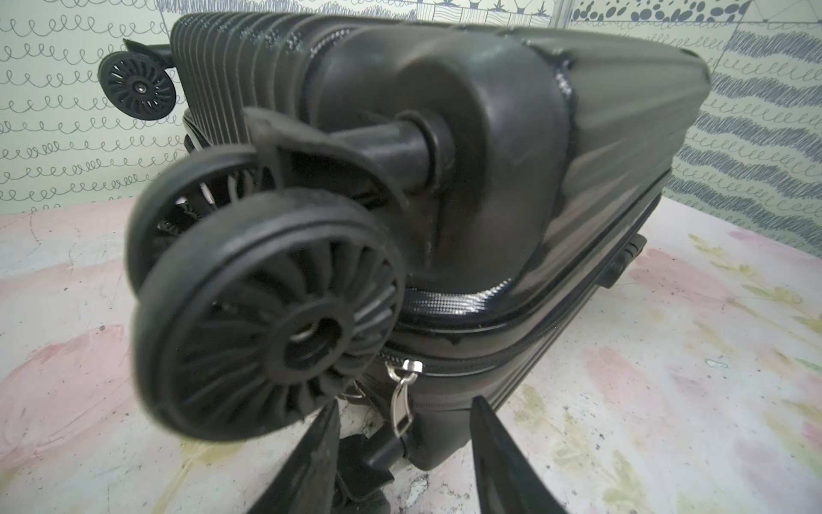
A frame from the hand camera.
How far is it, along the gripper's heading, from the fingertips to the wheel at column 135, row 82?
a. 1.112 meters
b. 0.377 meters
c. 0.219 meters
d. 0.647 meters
c
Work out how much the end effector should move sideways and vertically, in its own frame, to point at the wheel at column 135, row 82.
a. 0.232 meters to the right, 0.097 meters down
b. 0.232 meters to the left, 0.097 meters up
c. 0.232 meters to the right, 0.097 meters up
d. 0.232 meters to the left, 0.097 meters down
b
